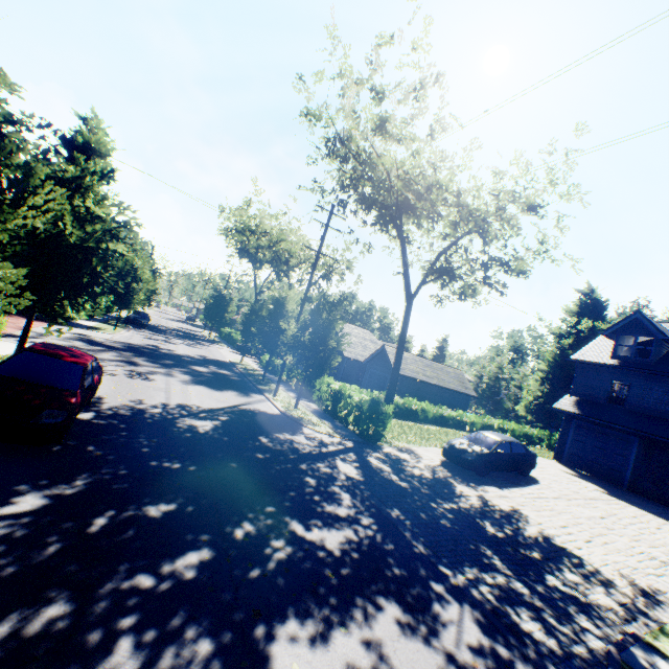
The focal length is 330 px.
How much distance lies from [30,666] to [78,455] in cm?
480

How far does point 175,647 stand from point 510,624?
18.3 feet

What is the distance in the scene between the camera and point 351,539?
23.3 ft

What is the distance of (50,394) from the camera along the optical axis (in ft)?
23.8

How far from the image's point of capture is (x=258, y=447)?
1084 centimetres

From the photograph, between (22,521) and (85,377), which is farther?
(85,377)

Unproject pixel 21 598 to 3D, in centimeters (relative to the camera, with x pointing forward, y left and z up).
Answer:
(384, 359, -303)

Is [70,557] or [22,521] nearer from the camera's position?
[70,557]

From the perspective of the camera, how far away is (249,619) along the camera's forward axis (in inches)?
175

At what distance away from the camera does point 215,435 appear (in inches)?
426

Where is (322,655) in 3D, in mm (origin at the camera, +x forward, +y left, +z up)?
(4234, 152, -4069)

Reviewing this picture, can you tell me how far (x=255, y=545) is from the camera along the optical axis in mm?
5992

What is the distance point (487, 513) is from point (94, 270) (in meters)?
14.9

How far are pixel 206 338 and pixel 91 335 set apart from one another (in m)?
27.1

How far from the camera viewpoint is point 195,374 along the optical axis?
1975cm

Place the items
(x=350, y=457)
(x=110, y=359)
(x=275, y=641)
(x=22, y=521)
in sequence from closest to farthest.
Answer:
1. (x=275, y=641)
2. (x=22, y=521)
3. (x=350, y=457)
4. (x=110, y=359)

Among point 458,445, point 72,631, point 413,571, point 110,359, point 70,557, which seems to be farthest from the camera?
point 110,359

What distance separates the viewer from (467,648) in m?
5.07

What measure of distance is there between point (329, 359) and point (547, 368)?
4691 centimetres

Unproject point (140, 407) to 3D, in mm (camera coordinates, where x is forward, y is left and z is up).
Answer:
(11359, 6585, -2467)

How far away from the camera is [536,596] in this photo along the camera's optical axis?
7000 mm

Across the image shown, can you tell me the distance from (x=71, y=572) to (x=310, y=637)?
10.7 feet
